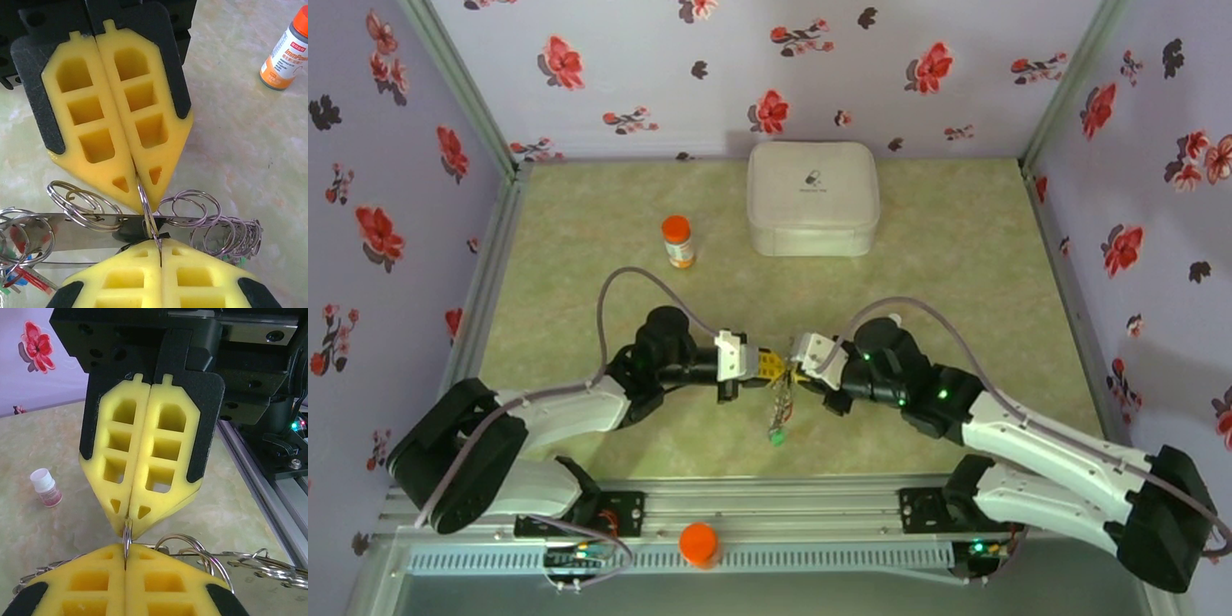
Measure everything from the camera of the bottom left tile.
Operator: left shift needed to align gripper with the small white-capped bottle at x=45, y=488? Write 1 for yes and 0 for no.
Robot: 1
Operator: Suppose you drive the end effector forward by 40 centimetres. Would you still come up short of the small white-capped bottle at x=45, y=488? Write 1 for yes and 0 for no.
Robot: 0
